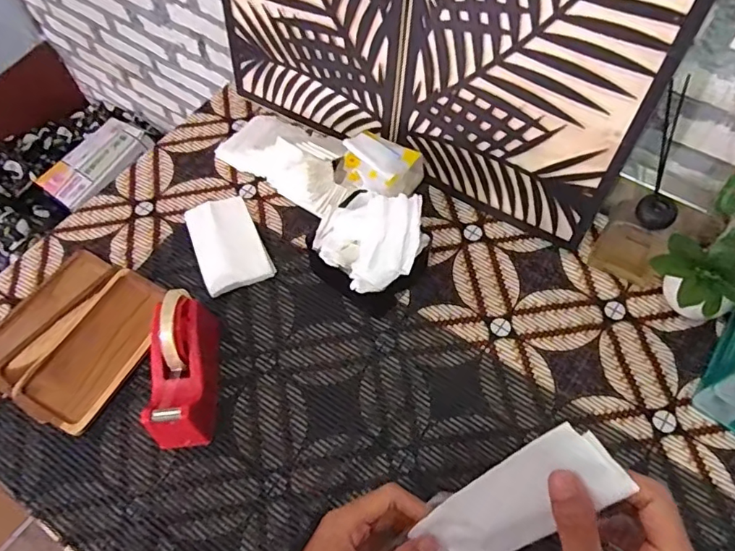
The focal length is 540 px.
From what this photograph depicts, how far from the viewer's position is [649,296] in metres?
0.71

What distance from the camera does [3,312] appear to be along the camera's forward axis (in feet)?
2.39

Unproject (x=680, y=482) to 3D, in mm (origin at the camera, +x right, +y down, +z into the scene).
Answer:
(344, 228, 591)

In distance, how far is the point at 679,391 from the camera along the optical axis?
64.4 centimetres

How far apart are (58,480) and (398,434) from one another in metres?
0.40

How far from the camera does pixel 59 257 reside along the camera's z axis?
77.4 cm

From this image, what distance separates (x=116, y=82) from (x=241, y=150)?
1.16m

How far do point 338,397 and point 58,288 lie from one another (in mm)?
411

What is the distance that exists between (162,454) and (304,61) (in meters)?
0.57

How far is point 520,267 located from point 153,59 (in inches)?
44.94

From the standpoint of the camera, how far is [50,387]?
2.148 ft

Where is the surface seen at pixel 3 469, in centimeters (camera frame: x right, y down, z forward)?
(-42.8, 22.8, 63.2)

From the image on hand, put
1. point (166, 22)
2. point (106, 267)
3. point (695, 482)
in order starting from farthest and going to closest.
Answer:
point (166, 22) > point (106, 267) > point (695, 482)

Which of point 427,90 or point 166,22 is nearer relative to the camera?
point 427,90

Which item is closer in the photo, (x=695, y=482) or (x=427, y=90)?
(x=695, y=482)

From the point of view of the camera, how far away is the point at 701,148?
64.3 centimetres

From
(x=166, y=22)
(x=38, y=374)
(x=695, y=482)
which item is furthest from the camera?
(x=166, y=22)

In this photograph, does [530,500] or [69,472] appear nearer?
[530,500]

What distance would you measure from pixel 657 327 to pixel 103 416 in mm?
696

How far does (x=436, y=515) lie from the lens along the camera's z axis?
348 millimetres

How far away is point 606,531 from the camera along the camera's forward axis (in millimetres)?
333

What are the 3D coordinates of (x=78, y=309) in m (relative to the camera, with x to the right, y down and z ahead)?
(-0.375, 0.044, 0.698)

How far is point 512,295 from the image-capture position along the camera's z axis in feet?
2.35
